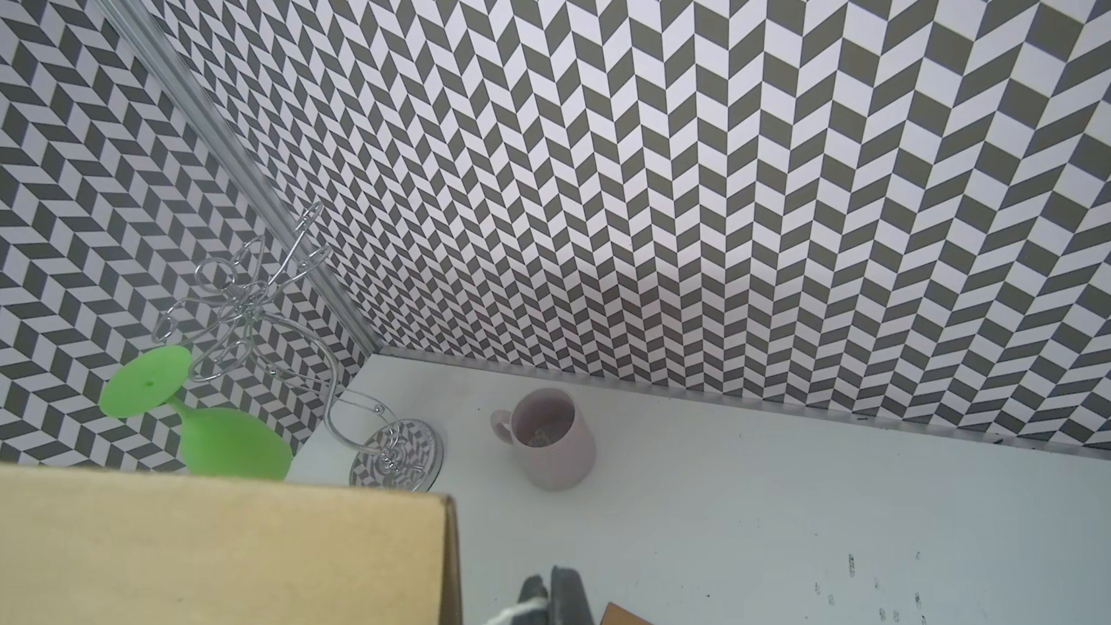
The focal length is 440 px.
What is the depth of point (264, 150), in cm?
65.2
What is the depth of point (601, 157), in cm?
44.3
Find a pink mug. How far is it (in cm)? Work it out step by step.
Position in the image: (567, 441)
Endpoints: (517, 458), (583, 419)
Size in the image = √((583 − 517)² + (458 − 419)²) = 77 px
Physical size ≈ 9.2 cm
Depth = focal length × physical size / size in the image = 440 × 9.2 / 77 = 52.6 cm
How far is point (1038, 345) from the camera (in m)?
0.394
